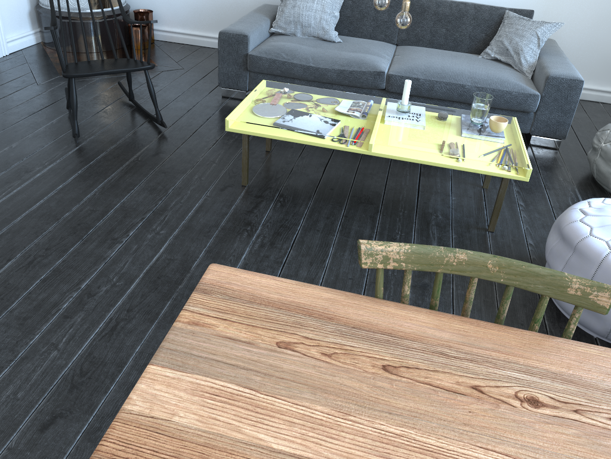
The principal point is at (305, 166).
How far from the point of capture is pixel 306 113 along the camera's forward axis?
39.9 feet

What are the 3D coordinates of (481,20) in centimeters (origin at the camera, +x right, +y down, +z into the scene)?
(129, -107, 386)

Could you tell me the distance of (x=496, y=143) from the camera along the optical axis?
1179 centimetres

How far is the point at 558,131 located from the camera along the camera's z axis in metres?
3.35

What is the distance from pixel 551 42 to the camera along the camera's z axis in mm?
3937

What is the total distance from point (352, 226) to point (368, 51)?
1685 mm

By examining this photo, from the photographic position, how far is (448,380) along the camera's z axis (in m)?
0.86

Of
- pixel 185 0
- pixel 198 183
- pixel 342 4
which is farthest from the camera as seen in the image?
pixel 185 0

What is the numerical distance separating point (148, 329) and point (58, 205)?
37.8 inches

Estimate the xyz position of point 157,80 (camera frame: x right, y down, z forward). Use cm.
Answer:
(-113, -65, 401)

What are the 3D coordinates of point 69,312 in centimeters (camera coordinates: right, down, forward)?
(-85, 52, 188)

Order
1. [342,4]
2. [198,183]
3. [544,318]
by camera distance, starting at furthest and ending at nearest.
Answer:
[342,4] > [198,183] > [544,318]

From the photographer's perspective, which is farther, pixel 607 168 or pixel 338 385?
pixel 607 168

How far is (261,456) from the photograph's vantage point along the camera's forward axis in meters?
0.73

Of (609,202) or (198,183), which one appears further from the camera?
(198,183)

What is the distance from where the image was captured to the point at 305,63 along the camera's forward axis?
3.53 meters

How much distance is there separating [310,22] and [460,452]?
342cm

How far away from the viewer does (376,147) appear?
2.44m

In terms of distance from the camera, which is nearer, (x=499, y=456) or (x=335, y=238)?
(x=499, y=456)

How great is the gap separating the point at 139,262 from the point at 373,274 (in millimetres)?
967

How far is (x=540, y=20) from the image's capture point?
13.6ft

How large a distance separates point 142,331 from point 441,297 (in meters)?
1.14

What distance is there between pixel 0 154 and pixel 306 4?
2.23 metres
